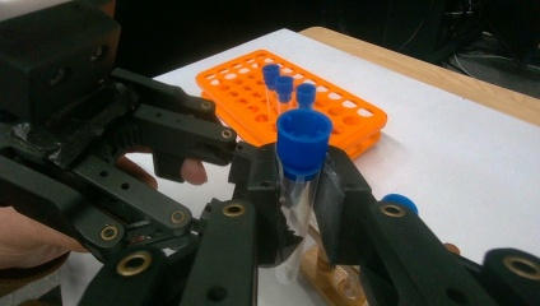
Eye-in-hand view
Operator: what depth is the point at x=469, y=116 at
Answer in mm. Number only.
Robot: 347
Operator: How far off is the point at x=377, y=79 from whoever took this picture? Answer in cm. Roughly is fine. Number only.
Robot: 43
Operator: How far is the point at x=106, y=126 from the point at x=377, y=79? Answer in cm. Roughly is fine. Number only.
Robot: 40
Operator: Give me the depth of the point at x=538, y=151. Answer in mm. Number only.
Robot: 296
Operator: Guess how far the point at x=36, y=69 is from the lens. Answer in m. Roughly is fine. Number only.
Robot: 0.10
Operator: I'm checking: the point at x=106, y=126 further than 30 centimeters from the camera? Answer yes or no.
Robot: No.
